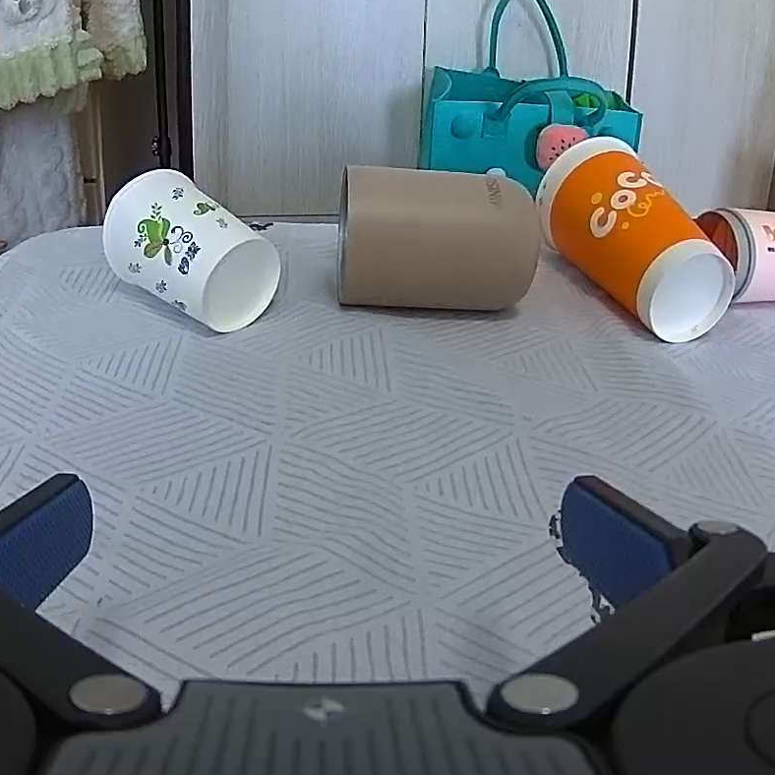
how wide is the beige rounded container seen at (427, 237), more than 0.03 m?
Yes

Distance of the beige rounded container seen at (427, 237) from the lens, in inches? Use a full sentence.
The beige rounded container seen at (427, 237) has a depth from the camera of 14.6 in.

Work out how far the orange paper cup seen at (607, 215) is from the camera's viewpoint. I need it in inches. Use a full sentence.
The distance from the camera to the orange paper cup seen at (607, 215) is 16.1 in.

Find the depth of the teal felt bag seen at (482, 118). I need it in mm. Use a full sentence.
Along the camera's viewing axis, the teal felt bag seen at (482, 118) is 891 mm out.

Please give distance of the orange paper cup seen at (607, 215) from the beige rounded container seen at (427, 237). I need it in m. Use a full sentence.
The orange paper cup seen at (607, 215) and the beige rounded container seen at (427, 237) are 0.123 m apart.

